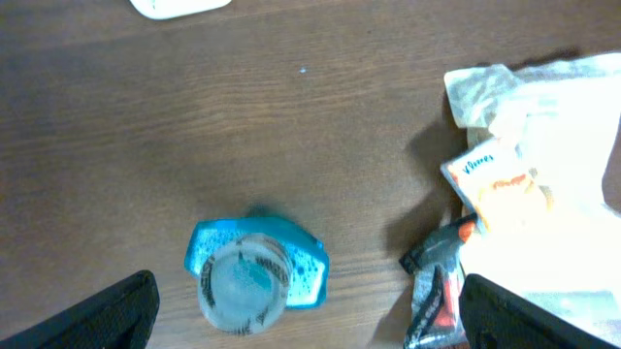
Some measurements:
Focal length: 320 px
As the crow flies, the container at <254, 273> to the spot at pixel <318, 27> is 26 centimeters.
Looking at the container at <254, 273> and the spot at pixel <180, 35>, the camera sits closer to the container at <254, 273>.
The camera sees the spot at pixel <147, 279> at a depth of 9 centimeters.
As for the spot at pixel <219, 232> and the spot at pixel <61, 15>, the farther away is the spot at pixel <61, 15>.
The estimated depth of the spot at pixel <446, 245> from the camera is 25 centimeters.
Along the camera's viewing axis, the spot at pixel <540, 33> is 30 centimeters out.
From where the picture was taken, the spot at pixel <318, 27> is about 30 centimeters away.
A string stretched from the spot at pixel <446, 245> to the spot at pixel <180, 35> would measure 30 centimeters.
